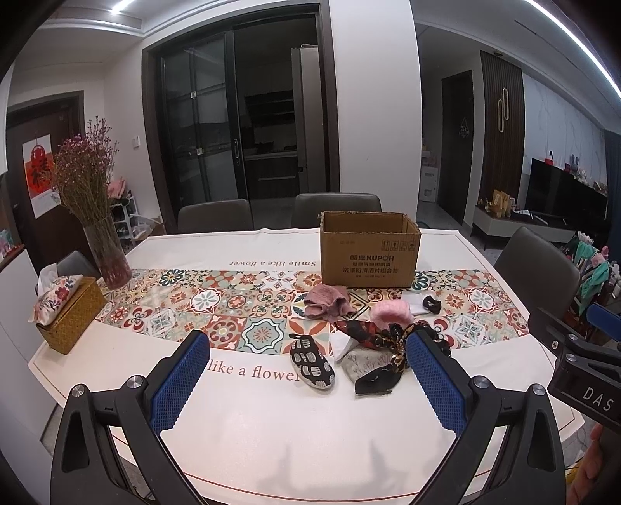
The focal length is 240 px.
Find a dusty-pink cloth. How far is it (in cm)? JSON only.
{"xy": [328, 301], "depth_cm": 50.5}
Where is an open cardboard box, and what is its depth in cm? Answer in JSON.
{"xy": [369, 248], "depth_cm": 51.6}
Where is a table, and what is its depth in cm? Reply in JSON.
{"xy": [271, 427], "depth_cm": 30.0}
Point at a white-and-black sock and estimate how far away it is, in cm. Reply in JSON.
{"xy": [422, 305], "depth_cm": 49.8}
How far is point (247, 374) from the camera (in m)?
0.386
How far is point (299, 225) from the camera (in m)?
0.969
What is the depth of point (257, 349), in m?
0.438
